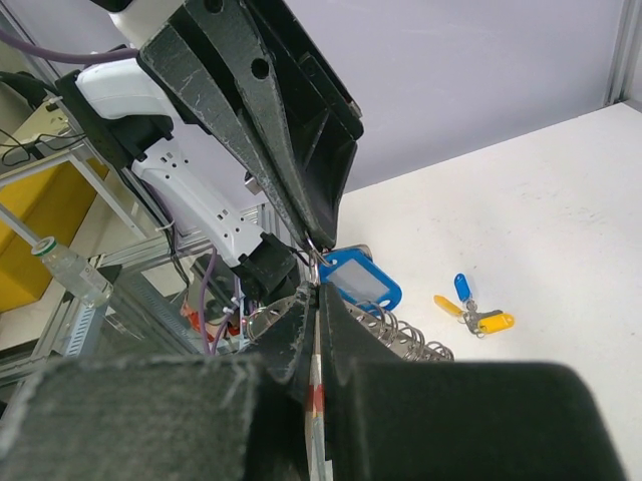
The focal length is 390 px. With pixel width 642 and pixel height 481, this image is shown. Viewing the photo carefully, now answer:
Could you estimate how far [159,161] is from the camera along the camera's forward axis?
1.648 ft

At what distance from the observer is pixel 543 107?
831 millimetres

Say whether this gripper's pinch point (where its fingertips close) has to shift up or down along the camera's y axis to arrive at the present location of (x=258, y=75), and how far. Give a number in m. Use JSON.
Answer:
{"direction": "up", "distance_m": 0.089}

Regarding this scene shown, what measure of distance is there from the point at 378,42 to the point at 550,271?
484 mm

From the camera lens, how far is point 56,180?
2.530 meters

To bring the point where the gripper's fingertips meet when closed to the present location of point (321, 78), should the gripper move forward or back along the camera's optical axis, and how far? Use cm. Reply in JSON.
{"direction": "forward", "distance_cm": 4.2}

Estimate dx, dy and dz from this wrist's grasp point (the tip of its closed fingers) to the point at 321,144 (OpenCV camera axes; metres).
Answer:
(0.001, -0.067, 0.047)

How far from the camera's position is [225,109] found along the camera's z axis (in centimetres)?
17.0

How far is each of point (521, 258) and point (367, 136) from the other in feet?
1.298

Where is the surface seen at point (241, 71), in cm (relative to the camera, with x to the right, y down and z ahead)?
(-3.4, -7.3, 16.4)

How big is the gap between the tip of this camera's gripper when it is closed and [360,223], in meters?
0.614

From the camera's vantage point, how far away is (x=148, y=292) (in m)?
1.010

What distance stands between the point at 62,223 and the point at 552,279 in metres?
2.809

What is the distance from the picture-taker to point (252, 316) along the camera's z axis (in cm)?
65.7

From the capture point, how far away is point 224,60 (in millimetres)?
166

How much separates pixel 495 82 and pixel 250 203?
1.888 ft

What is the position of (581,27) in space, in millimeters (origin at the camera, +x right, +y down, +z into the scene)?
(489, -408, 729)

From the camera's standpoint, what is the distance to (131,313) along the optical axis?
2.994 feet

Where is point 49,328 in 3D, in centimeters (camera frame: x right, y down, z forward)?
(-57.6, 17.9, 81.5)

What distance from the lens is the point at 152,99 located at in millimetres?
386

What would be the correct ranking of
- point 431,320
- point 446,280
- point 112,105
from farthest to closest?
point 446,280, point 431,320, point 112,105

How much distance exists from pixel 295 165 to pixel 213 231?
40.5 cm

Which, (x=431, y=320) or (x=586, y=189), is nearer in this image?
(x=431, y=320)

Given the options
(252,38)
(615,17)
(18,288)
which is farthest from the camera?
(18,288)

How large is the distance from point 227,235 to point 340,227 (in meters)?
0.277

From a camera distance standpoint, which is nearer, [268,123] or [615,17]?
[268,123]

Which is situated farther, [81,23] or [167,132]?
[81,23]
